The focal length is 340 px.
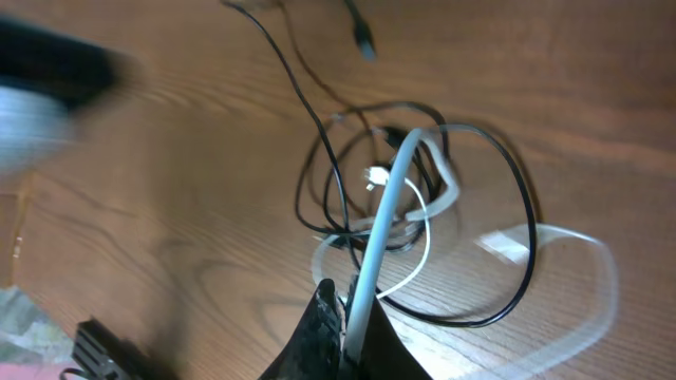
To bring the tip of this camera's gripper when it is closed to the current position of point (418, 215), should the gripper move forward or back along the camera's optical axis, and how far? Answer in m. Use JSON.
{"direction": "forward", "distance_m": 0.219}

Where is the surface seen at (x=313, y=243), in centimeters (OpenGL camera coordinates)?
(-2.3, -5.9, -37.0)

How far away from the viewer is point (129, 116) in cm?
57.1

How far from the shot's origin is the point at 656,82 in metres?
0.24

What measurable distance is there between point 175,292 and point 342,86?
365 millimetres

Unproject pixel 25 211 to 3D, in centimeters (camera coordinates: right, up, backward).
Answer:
(-68.9, -5.2, -75.8)

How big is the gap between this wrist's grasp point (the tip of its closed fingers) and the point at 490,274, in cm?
22.9

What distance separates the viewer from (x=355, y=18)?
1.191 ft

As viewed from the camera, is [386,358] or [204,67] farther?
[204,67]

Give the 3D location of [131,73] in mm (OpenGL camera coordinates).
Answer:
(-346, 196, -578)

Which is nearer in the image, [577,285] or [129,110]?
[577,285]

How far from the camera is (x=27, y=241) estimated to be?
2.433 feet

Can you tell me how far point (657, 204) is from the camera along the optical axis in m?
0.23

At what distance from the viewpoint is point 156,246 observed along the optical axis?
509mm

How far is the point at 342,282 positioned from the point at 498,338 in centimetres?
14.7

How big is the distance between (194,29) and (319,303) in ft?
1.74

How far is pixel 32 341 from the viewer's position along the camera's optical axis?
0.86 m

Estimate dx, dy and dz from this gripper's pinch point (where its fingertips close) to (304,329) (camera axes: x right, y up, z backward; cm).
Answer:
(-0.6, 0.5, 2.3)

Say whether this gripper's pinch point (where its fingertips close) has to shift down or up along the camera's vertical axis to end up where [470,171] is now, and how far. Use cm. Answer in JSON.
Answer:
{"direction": "up", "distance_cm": 4.9}

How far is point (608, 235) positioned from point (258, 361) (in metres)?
0.36

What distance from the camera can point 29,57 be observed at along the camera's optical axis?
0.13 meters

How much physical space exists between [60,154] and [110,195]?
217 millimetres

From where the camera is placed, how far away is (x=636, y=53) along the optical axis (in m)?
0.24

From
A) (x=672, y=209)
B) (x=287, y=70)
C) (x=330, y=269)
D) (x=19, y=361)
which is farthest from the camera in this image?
(x=19, y=361)

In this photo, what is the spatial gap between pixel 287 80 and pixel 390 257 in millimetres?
234

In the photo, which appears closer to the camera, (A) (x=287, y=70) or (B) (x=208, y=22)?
(A) (x=287, y=70)

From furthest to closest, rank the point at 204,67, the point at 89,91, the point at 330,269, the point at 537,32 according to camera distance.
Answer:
the point at 204,67 > the point at 330,269 > the point at 537,32 > the point at 89,91
